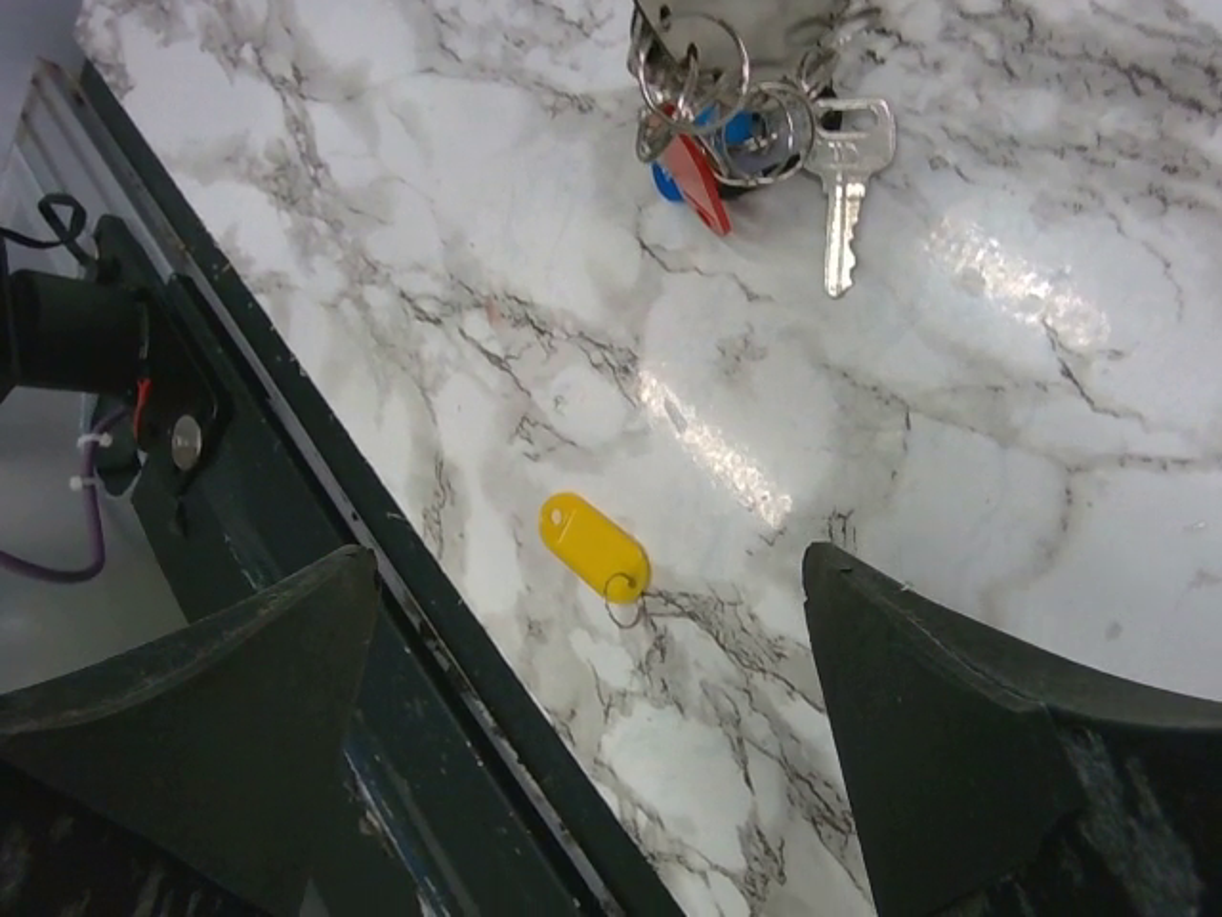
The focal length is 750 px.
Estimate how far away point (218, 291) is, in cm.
41.1
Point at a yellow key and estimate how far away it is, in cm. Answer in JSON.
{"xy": [596, 549], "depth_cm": 25.4}
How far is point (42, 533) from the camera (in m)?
0.523
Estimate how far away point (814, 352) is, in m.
0.214
